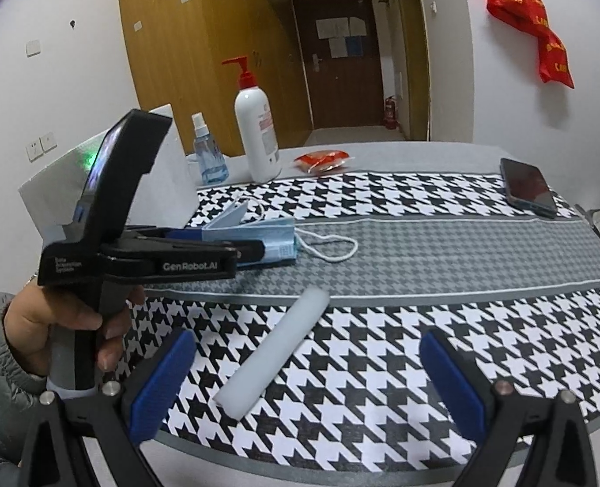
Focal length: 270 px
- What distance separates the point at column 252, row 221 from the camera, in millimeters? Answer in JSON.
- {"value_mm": 321}
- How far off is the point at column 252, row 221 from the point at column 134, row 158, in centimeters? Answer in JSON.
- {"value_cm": 19.9}
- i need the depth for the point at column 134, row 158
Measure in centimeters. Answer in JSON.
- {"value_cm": 12.7}
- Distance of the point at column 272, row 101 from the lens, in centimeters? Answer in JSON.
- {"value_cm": 207.3}
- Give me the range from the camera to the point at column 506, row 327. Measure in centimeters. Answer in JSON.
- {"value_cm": 14.6}
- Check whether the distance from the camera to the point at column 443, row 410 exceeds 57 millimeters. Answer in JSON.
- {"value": true}
